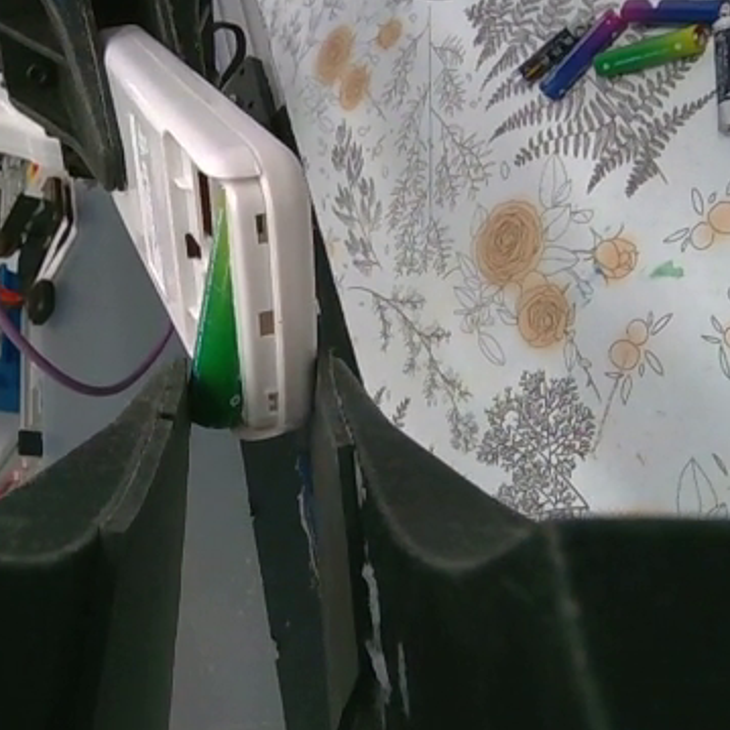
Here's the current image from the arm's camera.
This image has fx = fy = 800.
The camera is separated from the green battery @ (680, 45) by 299mm.
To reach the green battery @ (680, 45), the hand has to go right.
